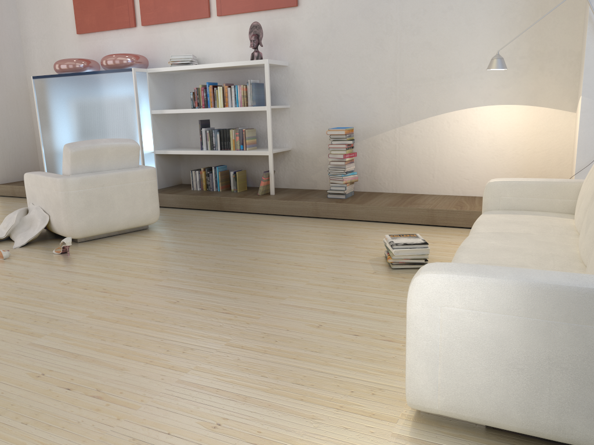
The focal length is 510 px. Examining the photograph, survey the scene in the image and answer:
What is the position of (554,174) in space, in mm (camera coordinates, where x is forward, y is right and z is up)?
(4693, 2347, 442)

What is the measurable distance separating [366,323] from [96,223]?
9.12 feet

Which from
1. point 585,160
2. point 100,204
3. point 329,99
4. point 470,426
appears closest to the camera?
point 470,426

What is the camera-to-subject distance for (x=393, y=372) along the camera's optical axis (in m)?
2.11

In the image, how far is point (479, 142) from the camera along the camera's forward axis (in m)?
4.92

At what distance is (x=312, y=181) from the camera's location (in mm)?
5772

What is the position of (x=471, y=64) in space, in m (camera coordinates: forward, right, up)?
(4.80, 1.63, 1.48)

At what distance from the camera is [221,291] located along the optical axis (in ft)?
10.2

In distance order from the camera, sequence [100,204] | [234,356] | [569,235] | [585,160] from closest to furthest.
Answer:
1. [234,356]
2. [569,235]
3. [585,160]
4. [100,204]

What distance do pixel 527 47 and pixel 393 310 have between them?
10.3 ft

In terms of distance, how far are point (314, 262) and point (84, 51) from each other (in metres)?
5.04

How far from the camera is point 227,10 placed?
5.75 meters

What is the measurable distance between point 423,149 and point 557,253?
9.67 ft

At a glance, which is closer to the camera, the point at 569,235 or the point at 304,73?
the point at 569,235

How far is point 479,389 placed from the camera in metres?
1.60

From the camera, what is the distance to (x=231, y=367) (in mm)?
2202

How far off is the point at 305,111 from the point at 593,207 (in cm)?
375

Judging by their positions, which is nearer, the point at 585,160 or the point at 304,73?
the point at 585,160

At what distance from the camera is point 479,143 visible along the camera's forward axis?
4.92 m

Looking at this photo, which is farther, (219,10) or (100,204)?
(219,10)

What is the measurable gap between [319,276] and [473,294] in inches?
72.1

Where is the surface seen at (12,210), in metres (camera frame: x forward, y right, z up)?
(6.07, -3.36, 0.15)

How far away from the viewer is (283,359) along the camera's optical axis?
225 centimetres
